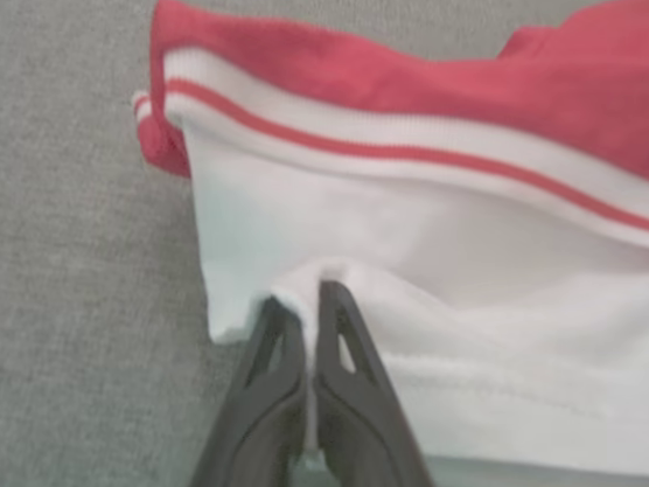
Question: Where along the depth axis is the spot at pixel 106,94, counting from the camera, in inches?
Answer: approximately 6.9 inches

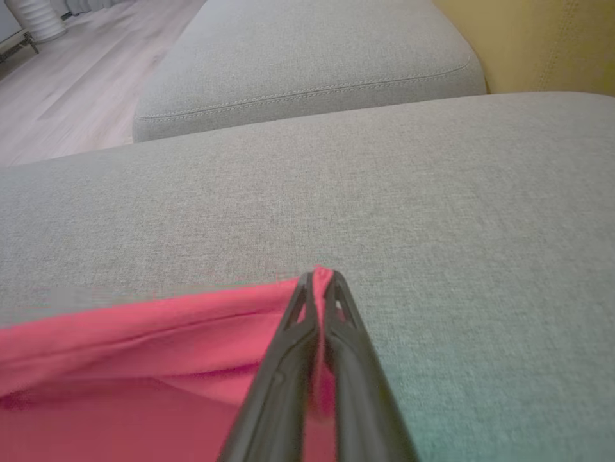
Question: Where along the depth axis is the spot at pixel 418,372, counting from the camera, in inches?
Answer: approximately 5.4 inches

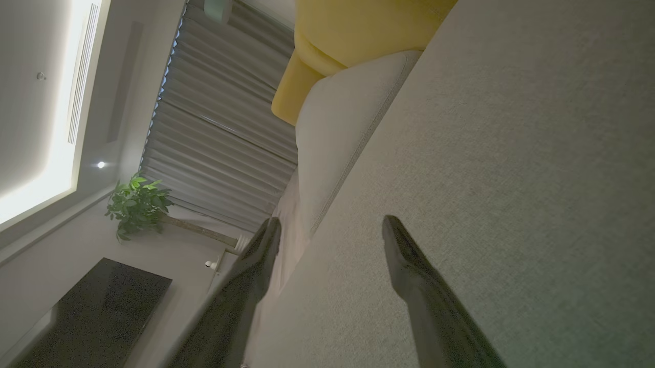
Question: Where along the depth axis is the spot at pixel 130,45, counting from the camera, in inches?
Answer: approximately 109.9 inches

